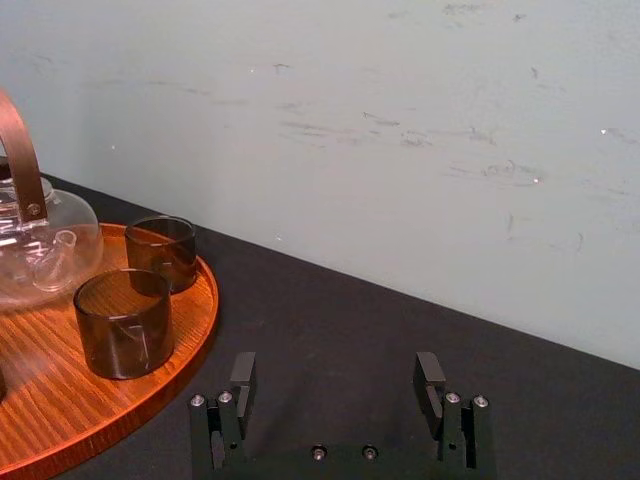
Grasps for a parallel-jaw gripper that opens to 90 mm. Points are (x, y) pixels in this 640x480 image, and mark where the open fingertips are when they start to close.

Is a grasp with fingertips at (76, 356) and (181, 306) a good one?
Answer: Yes

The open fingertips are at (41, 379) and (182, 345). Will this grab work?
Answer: No

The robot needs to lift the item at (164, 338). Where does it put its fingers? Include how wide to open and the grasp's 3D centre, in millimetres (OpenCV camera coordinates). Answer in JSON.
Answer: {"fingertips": [[61, 334], [184, 312]], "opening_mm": 86, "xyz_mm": [-150, 59, 302]}

